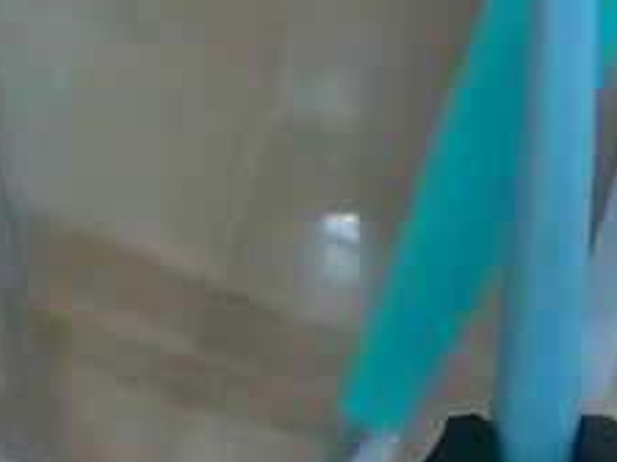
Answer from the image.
What's the range from the camera to the spot at (385, 231)?
Answer: 0.133 m
Distance, the spot at (15, 452) to the spot at (441, 59)?
Answer: 0.094 m
depth of the spot at (615, 200)
Answer: 0.124 m
